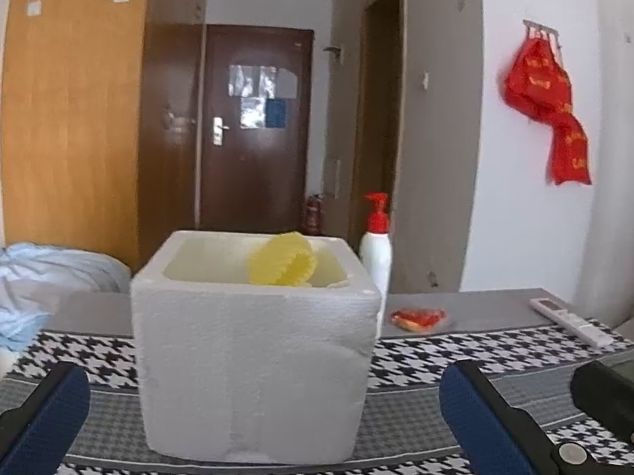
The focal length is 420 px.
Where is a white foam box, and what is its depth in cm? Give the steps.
Position in the image: (246, 373)
Edges: (136, 342), (371, 355)
Size in the image = √((371 − 136)² + (355 − 342)²) = 235 px
True size ≈ 17.4 cm
Distance = focal length × true size ÷ size in the image = 420 × 17.4 ÷ 235 = 31.1 cm
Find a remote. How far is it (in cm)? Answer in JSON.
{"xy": [586, 330], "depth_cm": 52.5}
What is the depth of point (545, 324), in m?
0.593
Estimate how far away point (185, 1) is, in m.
2.251
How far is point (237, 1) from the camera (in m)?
3.587
